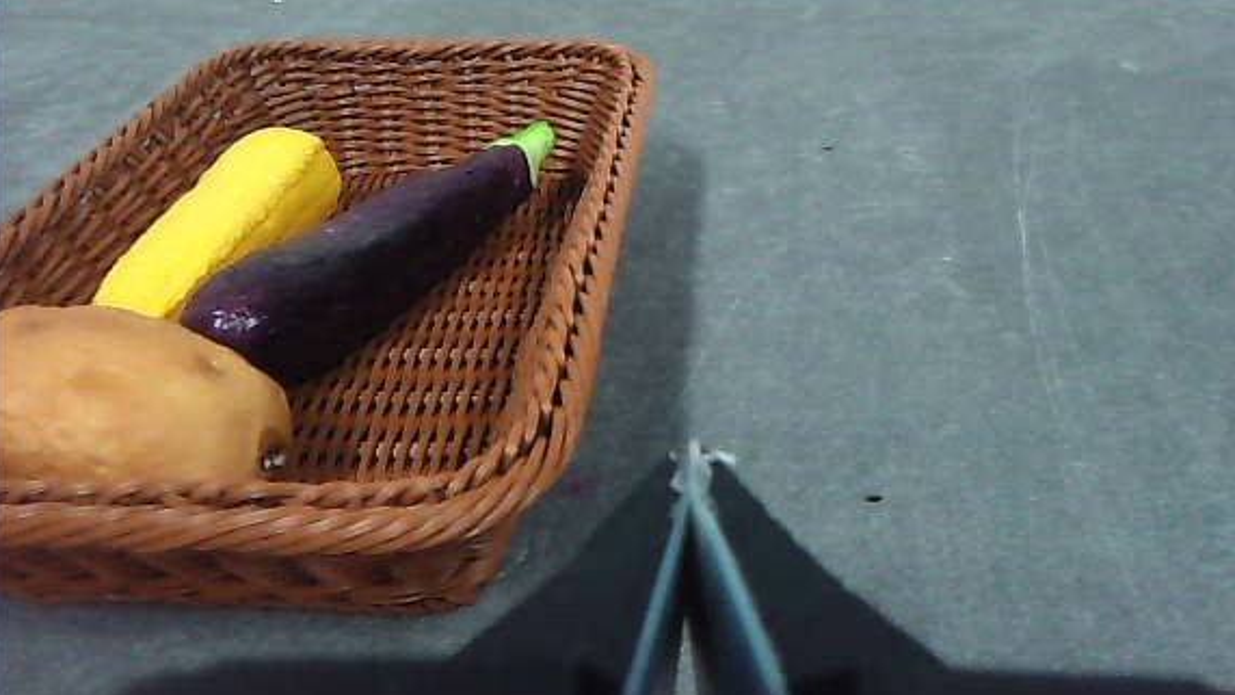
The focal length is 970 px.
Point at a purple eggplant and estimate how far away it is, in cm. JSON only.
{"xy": [297, 304], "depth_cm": 29.4}
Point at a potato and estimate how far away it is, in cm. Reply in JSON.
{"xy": [109, 395], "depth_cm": 23.3}
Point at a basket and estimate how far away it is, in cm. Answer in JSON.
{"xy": [446, 423], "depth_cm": 30.6}
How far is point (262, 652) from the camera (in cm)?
24.9
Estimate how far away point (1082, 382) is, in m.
0.337
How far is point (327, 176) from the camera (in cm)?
37.8
